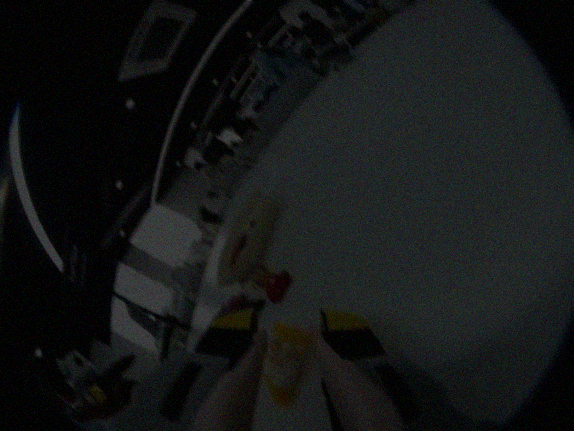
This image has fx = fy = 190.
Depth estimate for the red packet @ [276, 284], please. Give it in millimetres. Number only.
195
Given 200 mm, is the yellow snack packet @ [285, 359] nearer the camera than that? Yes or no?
Yes.
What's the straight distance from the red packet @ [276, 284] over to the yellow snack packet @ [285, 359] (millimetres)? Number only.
86
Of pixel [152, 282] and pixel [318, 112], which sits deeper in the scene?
pixel [152, 282]
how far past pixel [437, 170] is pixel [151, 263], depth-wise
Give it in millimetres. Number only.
3861
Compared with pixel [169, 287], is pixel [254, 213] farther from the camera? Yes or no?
No.
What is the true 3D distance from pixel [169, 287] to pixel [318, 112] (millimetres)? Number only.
5119
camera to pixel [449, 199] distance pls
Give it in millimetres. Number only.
85
